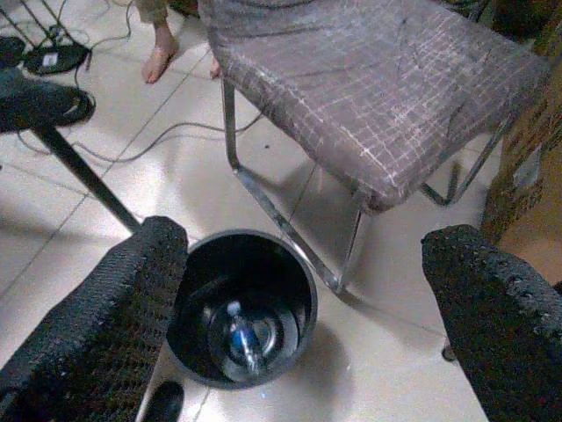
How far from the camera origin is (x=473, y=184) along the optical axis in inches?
34.78

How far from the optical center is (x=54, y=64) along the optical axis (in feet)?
3.67

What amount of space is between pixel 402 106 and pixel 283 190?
18.38 inches

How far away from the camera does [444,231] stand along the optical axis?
94mm

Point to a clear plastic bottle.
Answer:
[243,338]

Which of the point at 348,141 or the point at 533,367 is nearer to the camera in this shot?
the point at 533,367

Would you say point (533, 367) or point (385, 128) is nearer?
point (533, 367)

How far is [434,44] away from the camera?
1.739ft

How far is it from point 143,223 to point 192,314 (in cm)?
60.0

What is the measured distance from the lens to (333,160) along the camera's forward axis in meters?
0.45

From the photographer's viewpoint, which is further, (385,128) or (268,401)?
(268,401)

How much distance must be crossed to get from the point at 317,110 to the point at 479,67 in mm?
242

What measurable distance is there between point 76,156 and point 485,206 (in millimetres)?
866

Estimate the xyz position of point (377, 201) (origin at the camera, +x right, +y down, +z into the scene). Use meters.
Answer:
(0.115, -0.007, 0.423)

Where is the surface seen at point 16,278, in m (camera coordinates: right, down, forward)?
(-0.605, 0.161, 0.804)

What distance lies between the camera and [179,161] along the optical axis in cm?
94.8

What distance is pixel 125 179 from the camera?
929 millimetres

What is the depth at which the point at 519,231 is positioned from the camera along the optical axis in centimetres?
62.9
